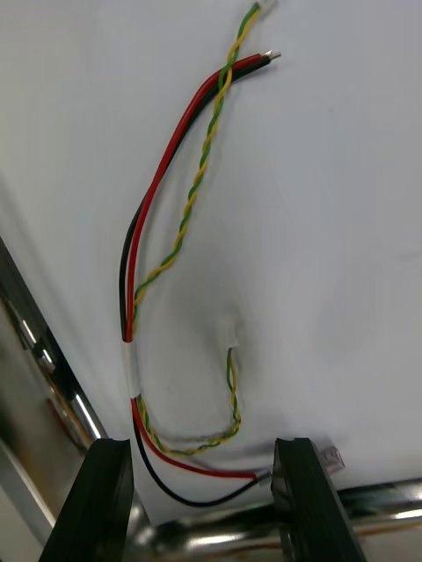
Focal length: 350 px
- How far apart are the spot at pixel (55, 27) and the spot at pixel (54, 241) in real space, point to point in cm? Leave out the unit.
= 6.1
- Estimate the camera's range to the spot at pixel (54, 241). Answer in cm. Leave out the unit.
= 11.4
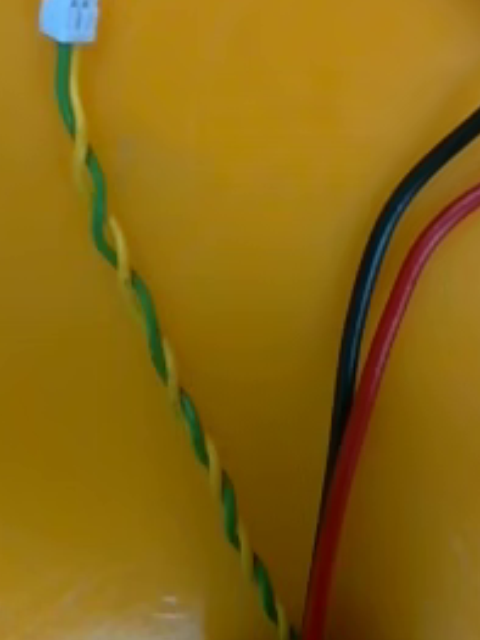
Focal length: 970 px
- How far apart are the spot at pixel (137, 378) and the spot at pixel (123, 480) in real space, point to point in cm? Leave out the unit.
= 1.1
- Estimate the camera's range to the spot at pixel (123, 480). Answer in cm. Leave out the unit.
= 10.1
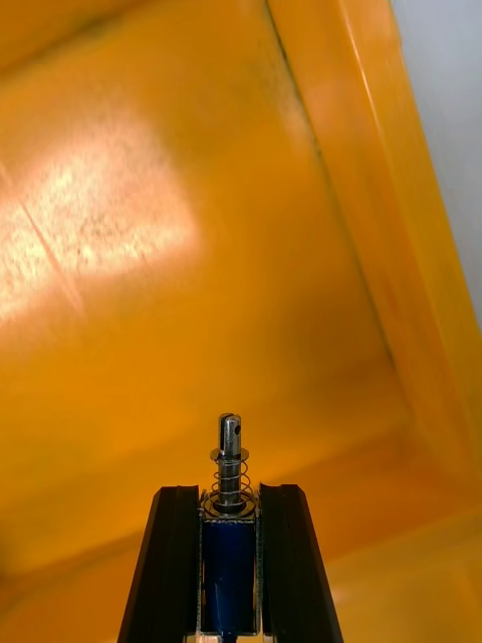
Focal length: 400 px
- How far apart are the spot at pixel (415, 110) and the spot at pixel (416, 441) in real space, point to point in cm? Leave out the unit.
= 18.7
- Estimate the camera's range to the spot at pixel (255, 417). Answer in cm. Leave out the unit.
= 24.2
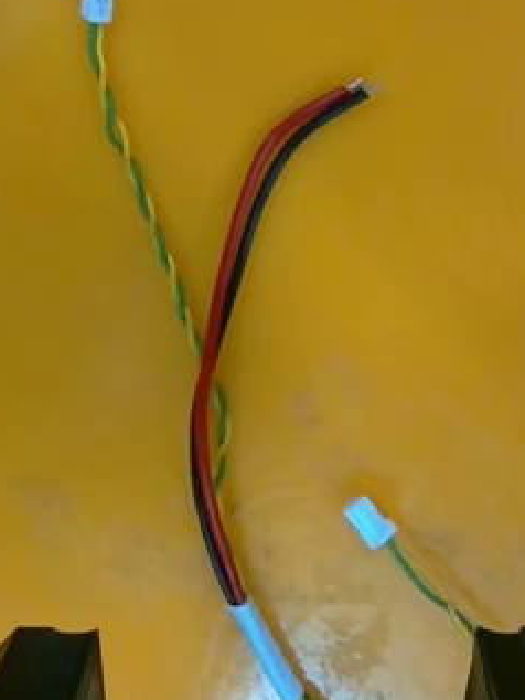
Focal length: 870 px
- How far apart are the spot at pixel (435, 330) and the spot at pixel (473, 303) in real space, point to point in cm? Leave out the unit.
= 0.8
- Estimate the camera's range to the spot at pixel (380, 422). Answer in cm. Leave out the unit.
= 15.4
